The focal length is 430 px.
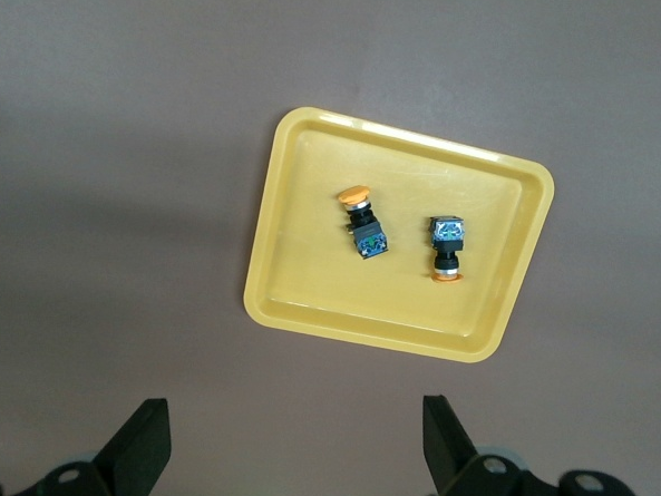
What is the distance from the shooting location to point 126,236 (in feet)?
1.70

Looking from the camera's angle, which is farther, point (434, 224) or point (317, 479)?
point (317, 479)

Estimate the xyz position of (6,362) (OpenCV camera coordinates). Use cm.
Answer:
(-42.5, 15.0, 55.4)

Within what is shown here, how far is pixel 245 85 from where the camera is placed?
1.572 ft

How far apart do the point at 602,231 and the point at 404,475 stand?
439mm

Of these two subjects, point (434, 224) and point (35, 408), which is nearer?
point (434, 224)

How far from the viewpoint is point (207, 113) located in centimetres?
48.5

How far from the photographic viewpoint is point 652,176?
0.54m

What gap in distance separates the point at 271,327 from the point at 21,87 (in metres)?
0.39

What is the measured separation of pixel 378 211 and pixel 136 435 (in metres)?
0.43

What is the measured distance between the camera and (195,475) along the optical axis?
619 millimetres

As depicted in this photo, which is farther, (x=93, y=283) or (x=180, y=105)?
(x=93, y=283)

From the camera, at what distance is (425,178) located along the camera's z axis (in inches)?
20.51

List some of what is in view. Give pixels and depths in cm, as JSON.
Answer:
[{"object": "yellow tray", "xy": [322, 289], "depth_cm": 55.2}]

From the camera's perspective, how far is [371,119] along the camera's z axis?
497mm

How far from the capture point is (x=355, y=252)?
542 mm

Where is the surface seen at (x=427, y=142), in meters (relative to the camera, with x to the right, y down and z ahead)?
(0.109, -0.119, 0.486)

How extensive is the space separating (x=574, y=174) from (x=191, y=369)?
54.9 cm
